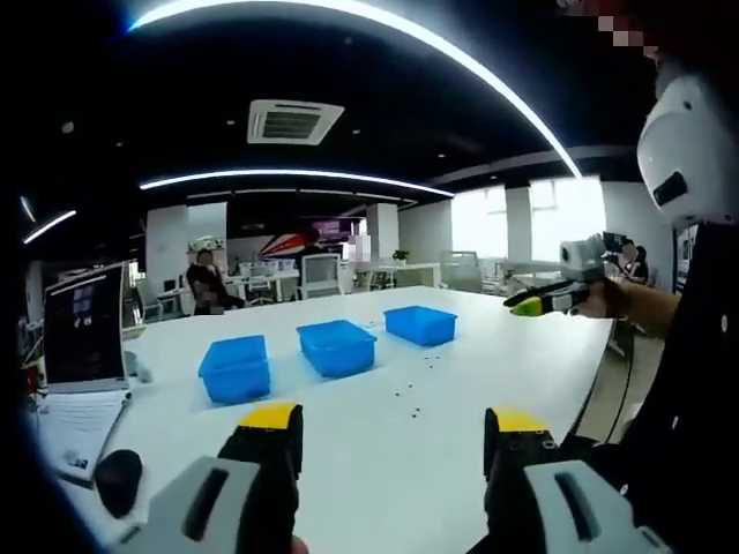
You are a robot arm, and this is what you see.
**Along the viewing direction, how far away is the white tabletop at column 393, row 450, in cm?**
22.5 cm.

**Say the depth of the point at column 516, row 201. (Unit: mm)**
4144 mm.

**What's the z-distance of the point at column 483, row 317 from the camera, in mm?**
711 mm.

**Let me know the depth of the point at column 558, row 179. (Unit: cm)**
330.3 cm.

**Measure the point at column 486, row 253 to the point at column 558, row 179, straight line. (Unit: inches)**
87.5 in.

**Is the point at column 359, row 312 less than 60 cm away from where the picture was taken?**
No.

